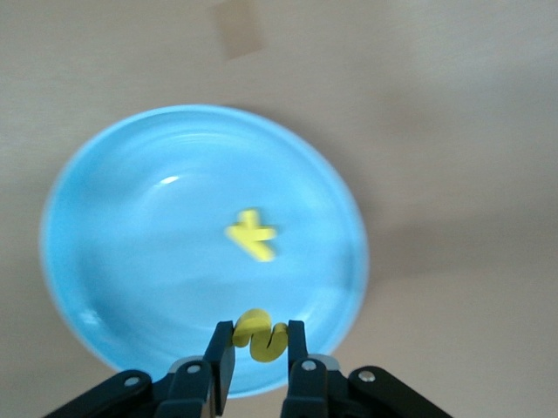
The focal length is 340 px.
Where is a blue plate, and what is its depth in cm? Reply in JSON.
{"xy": [146, 270], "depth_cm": 22.9}
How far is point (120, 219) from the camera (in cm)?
21.7
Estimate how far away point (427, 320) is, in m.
0.244
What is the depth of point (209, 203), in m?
0.216
